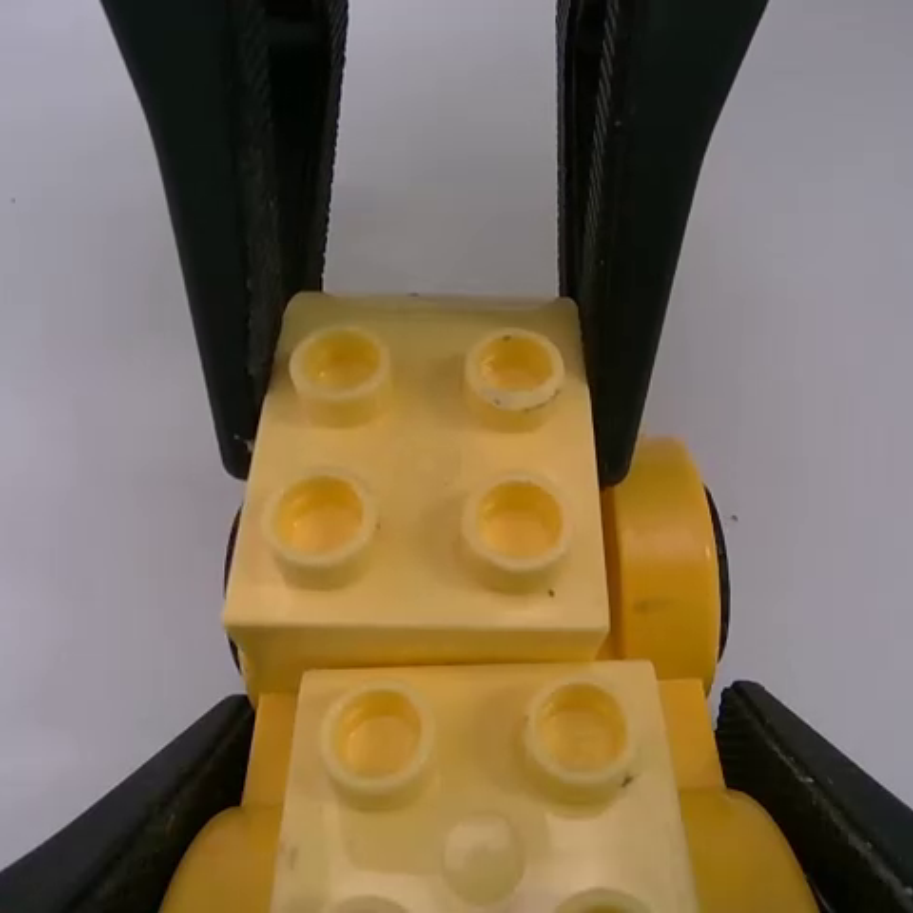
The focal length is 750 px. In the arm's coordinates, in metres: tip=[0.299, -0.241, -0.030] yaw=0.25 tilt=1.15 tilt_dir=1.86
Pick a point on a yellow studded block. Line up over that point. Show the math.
Yellow studded block: at (480, 799)
Spot straight below the gripper: (488, 733)
Offset right in the picture ≈ 0.002 m
Offset up in the picture ≈ -0.017 m
Picture right, in the arm's axes = (cos(yaw), sin(yaw)) = (cos(0.25), sin(0.25)) = (0.969, 0.247)
Picture up, in the arm's axes = (-sin(yaw), cos(yaw)) = (-0.247, 0.969)
Move = offset right × picture right + offset up × picture up = 0.002 × (0.969, 0.247) + (-0.017) × (-0.247, 0.969) = (0.006, -0.016) m
Goal = tip + move = (0.299, -0.241) + (0.006, -0.016) = (0.305, -0.257) m
Distance to move = √(0.006² + (-0.016)²) = 0.017 m
Lined up already (within 0.02 m)? 0.017 < 0.02, so yes
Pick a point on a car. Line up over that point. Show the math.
Car: at (662, 569)
Spot straight below the gripper: (488, 733)
Offset right in the picture ≈ 0.021 m
Offset up in the picture ≈ 0.009 m
Picture right, in the arm's axes = (cos(yaw), sin(yaw)) = (cos(0.25), sin(0.25)) = (0.969, 0.247)
Picture up, in the arm's axes = (-sin(yaw), cos(yaw)) = (-0.247, 0.969)
Move = offset right × picture right + offset up × picture up = 0.021 × (0.969, 0.247) + 0.009 × (-0.247, 0.969) = (0.018, 0.014) m
Goal = tip + move = (0.299, -0.241) + (0.018, 0.014) = (0.317, -0.227) m
Distance to move = √(0.018² + 0.014²) = 0.023 m
Lined up already (within 0.02 m)? 0.023 ≥ 0.02, so no
